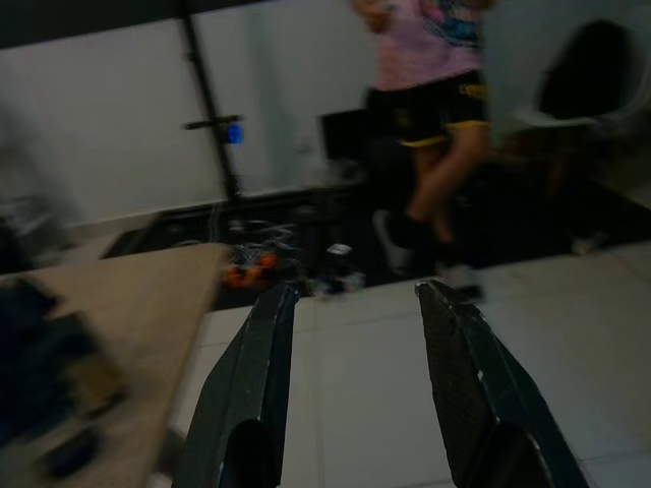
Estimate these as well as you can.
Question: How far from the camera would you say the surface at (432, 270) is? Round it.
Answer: 1.5 metres.

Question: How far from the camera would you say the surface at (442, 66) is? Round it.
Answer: 1.2 metres.

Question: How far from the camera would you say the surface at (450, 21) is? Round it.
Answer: 1.2 metres.

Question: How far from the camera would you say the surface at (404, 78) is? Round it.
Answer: 1.3 metres.

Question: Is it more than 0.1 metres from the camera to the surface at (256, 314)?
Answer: Nope.

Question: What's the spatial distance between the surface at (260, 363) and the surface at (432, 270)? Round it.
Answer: 1.5 metres.

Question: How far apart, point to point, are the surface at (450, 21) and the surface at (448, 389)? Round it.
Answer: 1.4 metres.

